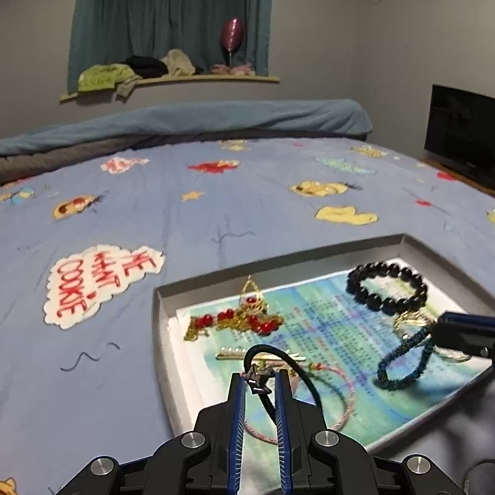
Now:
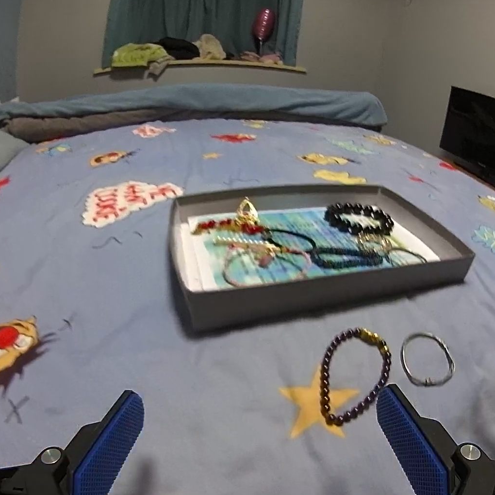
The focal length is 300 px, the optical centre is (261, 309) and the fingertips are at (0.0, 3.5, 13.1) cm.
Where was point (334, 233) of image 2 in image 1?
[364, 314]
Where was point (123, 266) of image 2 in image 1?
[104, 404]
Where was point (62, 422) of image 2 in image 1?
out of view
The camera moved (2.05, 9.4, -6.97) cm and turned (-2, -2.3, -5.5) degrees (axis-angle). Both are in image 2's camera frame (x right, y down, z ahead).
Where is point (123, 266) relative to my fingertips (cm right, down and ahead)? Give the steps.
In image 1: (104, 404)
Lens distortion: too large to triangulate
Estimated depth ≈ 26.6 cm
Right of the camera ≈ -13.3 cm
Down from the camera ≈ -4.1 cm
From the fingertips = (right, down, depth) − fingertips = (-13.3, -4.1, 26.6) − (0.0, 3.5, 13.1) = (-13.3, -7.6, 13.5) cm
Would closing now pinch that exact spot? no
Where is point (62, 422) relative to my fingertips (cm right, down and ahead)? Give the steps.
In image 1: out of view, so can't triangulate
Estimated depth ≈ 13.9 cm
Right of the camera ≈ -11.7 cm
Down from the camera ≈ 6.7 cm
From the fingertips = (right, down, depth) − fingertips = (-11.7, 6.7, 13.9) − (0.0, 3.5, 13.1) = (-11.7, 3.2, 0.8) cm
Would closing now pinch that exact spot? no
